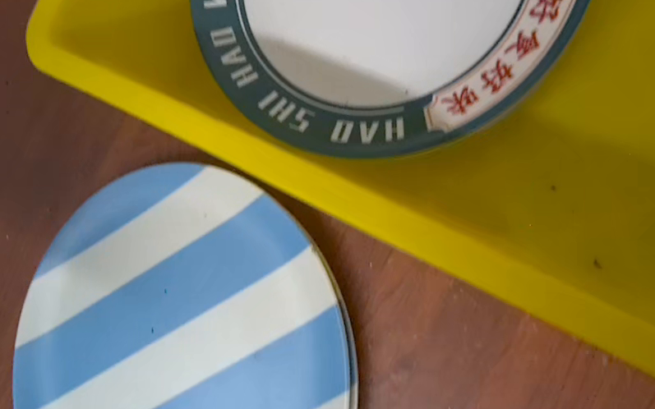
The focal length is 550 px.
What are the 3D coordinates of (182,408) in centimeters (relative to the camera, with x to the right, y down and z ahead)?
(-8.0, 10.2, 31.4)

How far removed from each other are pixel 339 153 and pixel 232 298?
0.11 metres

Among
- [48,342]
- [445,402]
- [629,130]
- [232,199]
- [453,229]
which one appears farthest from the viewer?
[48,342]

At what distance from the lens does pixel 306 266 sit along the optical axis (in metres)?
0.29

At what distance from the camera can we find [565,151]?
254 mm

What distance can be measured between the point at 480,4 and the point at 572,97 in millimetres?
59

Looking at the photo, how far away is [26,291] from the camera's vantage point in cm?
36.2

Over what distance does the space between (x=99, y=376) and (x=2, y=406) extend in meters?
0.08

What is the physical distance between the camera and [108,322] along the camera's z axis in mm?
332

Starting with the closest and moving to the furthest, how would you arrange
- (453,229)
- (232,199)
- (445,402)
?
1. (453,229)
2. (445,402)
3. (232,199)

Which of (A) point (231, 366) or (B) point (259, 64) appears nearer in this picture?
(B) point (259, 64)

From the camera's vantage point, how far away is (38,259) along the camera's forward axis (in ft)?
1.18

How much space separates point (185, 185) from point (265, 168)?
0.13 metres

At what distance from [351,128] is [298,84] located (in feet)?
0.13

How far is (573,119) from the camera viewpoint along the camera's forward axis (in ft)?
0.83

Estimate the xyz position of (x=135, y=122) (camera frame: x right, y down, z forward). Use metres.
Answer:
(-0.122, -0.050, 0.344)

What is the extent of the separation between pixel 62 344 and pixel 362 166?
21.3 centimetres

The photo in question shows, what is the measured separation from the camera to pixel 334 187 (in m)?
0.19

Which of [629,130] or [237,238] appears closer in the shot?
[629,130]

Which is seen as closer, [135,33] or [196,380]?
[135,33]

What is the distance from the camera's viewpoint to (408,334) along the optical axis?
0.922 feet

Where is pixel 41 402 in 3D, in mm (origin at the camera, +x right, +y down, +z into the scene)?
(-171, 108, 341)

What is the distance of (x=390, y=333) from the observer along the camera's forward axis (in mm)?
284
